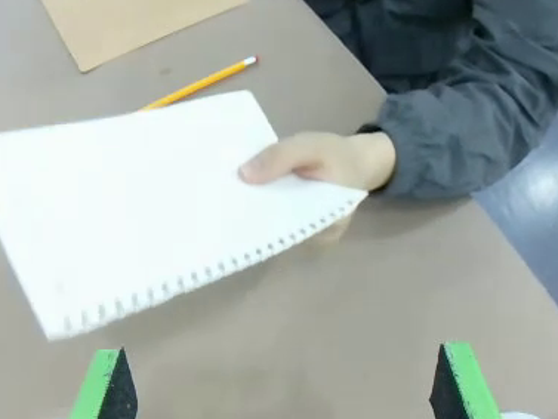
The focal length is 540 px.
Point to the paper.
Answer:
(136, 210)

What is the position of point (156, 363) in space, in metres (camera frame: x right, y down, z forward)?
(-0.101, 0.126, 0.421)

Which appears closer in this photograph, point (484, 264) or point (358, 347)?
point (358, 347)

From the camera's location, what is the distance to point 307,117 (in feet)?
1.754

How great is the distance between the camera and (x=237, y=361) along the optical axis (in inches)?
17.00

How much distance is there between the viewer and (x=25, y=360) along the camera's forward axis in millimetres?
404

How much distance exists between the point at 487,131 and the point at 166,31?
347 mm

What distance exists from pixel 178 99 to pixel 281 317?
235 millimetres

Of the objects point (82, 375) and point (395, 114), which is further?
point (395, 114)

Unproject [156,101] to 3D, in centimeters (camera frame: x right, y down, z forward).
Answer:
(-12.1, -10.6, 51.2)

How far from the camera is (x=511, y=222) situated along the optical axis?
158.5cm

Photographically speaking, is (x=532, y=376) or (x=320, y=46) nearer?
(x=532, y=376)

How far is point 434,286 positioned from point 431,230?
2.22 inches

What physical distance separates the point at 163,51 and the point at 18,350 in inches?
13.00

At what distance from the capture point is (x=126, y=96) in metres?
0.514

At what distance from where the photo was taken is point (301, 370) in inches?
17.19

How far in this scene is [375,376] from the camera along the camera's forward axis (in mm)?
443

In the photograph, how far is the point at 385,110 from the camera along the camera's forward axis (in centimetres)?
46.0
